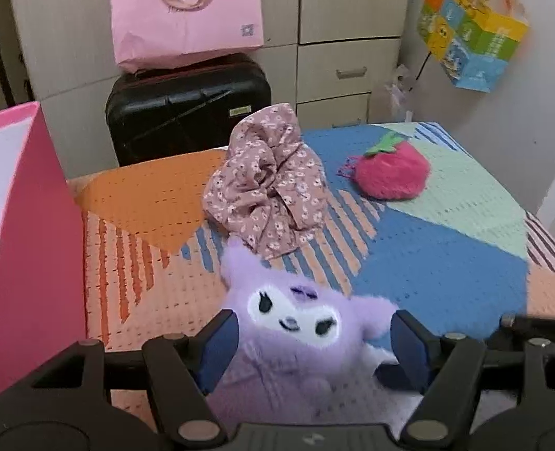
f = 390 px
Q: Distance from the spot at (224, 19) to the spot at (7, 287)?
a: 23.2 centimetres b: 50.4 centimetres c: 74.3 centimetres d: 34.2 centimetres
A: c: 74.3 centimetres
Q: Give me the depth of the spot at (79, 261).
a: 12.4 centimetres b: 24.7 centimetres
A: b: 24.7 centimetres
Q: Is the spot at (466, 67) nearer the camera than the spot at (7, 287), or is it the reverse?
a: the spot at (7, 287) b: the spot at (466, 67)
A: a: the spot at (7, 287)
Q: Distance, the spot at (79, 261) to the spot at (11, 101)?
a: 13.2 centimetres b: 58.3 centimetres c: 27.8 centimetres d: 122.3 centimetres
A: b: 58.3 centimetres
Q: Quick one: depth of the spot at (11, 101)?
a: 59.9 centimetres b: 34.6 centimetres c: 103.6 centimetres
A: a: 59.9 centimetres
Q: what is distance of the spot at (258, 182) to the camera
a: 13.4 centimetres b: 18.9 centimetres c: 26.7 centimetres d: 37.7 centimetres
A: c: 26.7 centimetres
Q: Work out how far the spot at (411, 334) is from the camera's viewpoint.
a: 5.9 centimetres b: 26.1 centimetres c: 54.5 centimetres d: 12.4 centimetres
A: d: 12.4 centimetres
